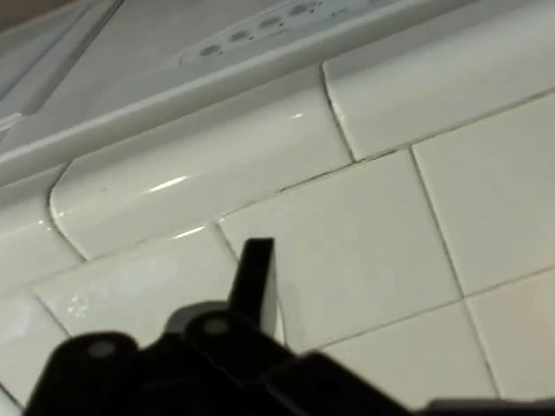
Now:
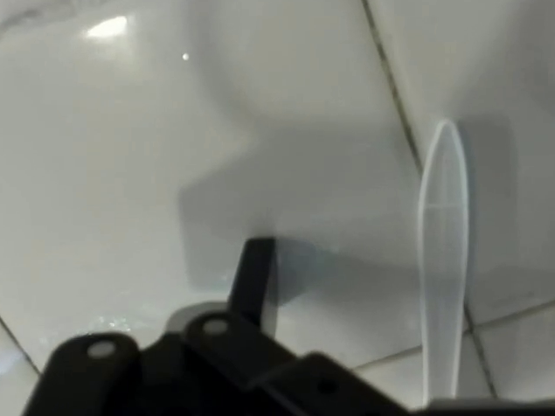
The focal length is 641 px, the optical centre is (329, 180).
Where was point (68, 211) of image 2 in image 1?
[115, 317]
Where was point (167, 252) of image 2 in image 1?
[156, 330]
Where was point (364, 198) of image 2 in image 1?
hidden
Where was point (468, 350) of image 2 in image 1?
hidden
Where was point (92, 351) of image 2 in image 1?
on the gripper
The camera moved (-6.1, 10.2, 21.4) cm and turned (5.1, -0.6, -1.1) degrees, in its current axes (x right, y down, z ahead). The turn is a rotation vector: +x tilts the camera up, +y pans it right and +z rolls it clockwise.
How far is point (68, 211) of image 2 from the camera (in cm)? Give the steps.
Match in image 1: (115, 317)
Lens distortion: small
With the camera's turn undone = (115, 317) rotated by (-5.1, 0.6, 1.1) degrees = (114, 373)
Parallax in y = 373 - 211 = 162 px
Pixels from centre = 373 - 180 = 193 px
Depth = (focal length · move down - pixels from centre · move ahead) / parallax = (641 · 10.2 - 193 · 21.4) / 162 = (6538.2 - 4130.2) / 162 = 2408 / 162 = 14.9 cm
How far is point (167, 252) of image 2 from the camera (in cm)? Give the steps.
Match in image 1: (156, 330)
Lens distortion: small
With the camera's turn undone = (156, 330) rotated by (-5.1, 0.6, 1.1) degrees = (155, 388)
Parallax in y = 388 - 252 = 136 px
Pixels from centre = 388 - 180 = 208 px
Depth = (focal length · move down - pixels from centre · move ahead) / parallax = (641 · 10.2 - 208 · 21.4) / 136 = (6538.2 - 4451.2) / 136 = 2087 / 136 = 15.3 cm
